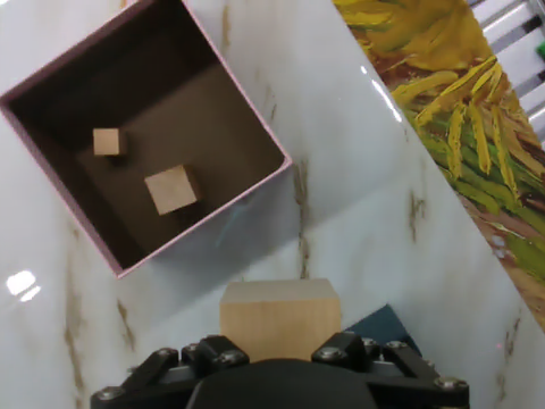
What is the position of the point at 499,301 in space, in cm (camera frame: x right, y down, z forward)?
(18.7, 8.0, 41.9)

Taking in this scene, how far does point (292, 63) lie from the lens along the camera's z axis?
40.6 cm

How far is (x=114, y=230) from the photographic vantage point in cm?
39.7

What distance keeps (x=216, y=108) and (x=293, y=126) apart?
63 mm

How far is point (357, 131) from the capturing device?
1.343 ft

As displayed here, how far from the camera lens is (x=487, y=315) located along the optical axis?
0.421 m

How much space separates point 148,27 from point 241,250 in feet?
0.607

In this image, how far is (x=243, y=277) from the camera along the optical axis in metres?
0.425

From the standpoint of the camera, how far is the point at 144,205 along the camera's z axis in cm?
41.8

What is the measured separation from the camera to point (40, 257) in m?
0.427

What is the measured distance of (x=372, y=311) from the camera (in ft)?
1.390

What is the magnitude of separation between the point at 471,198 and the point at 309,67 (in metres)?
0.168

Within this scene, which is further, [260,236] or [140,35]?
[260,236]

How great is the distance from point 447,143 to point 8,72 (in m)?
0.354

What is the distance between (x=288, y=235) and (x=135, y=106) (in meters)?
0.160

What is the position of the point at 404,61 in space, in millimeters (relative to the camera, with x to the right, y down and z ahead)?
(105, -113, 403)

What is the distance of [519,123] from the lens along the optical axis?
406mm

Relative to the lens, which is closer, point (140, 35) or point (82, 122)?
point (140, 35)

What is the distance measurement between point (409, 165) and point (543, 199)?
0.113 metres

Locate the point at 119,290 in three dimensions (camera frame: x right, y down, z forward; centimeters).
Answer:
(-12.6, 7.1, 42.9)
